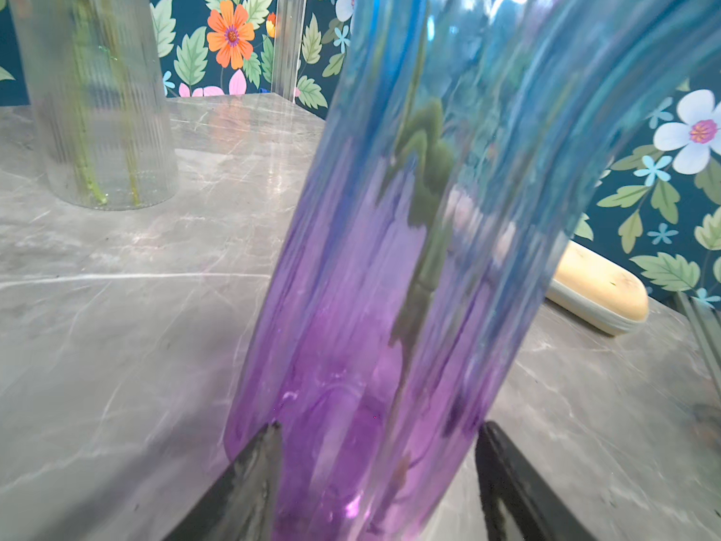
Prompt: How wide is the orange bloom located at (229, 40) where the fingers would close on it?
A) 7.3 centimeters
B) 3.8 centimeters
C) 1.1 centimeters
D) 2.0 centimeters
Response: A

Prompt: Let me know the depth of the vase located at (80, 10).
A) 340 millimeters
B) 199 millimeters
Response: B

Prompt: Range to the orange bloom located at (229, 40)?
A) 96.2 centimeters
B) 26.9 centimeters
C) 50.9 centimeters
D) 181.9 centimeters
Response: C

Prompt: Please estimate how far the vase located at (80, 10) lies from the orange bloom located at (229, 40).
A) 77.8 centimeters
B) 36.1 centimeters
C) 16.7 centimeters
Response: B

